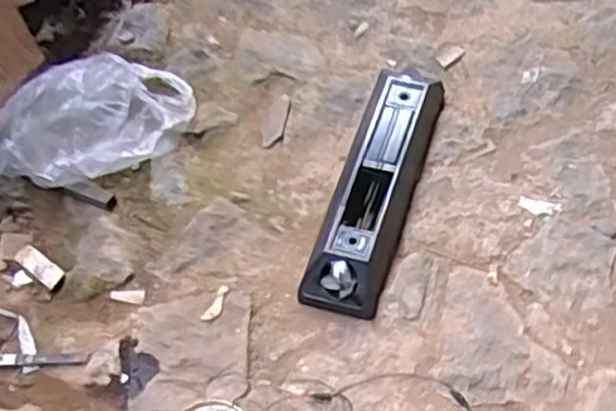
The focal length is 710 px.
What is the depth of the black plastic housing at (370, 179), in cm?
97.4
